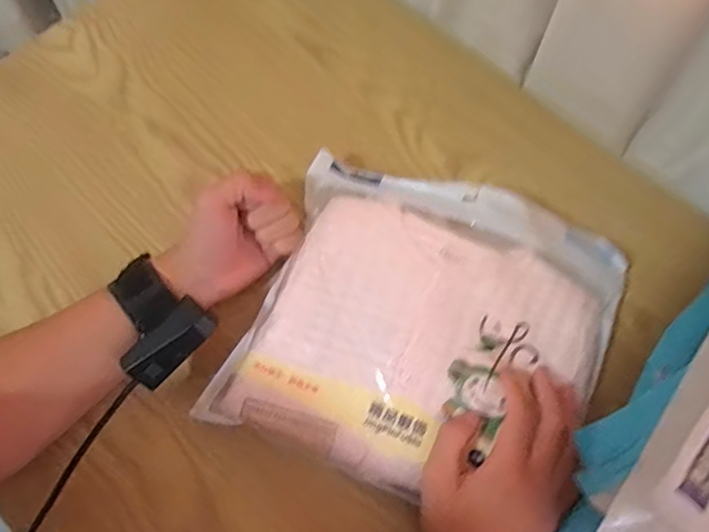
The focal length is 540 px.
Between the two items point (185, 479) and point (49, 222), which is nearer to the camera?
point (185, 479)

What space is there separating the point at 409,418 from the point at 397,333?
62mm

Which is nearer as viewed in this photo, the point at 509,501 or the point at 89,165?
the point at 509,501

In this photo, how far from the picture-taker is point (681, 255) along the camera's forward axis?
18.13 inches

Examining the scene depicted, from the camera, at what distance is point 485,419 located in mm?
398

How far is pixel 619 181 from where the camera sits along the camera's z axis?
0.492 meters

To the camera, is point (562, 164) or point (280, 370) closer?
point (280, 370)

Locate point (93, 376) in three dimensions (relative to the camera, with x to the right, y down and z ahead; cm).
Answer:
(-19.5, 8.2, 40.2)

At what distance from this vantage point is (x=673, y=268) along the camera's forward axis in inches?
18.23

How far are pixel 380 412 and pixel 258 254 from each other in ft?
0.521

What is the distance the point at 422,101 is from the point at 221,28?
0.758ft

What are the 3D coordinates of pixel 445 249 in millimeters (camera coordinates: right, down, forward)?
(73, -13, 431)

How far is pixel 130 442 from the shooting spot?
0.423 metres

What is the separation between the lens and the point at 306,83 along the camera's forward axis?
1.829 ft

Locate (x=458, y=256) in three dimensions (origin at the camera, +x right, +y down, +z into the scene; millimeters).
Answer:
(83, -8, 431)

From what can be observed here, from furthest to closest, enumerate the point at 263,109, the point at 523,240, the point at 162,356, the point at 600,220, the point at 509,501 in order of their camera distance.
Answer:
the point at 263,109
the point at 600,220
the point at 523,240
the point at 162,356
the point at 509,501

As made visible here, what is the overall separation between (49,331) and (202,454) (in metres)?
0.147

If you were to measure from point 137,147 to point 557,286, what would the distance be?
0.398 metres

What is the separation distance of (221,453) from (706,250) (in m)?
0.430

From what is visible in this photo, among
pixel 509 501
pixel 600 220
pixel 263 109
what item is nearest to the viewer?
pixel 509 501

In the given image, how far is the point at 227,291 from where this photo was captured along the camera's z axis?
0.441 m

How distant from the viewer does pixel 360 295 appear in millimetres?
410

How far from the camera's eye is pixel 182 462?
0.422m
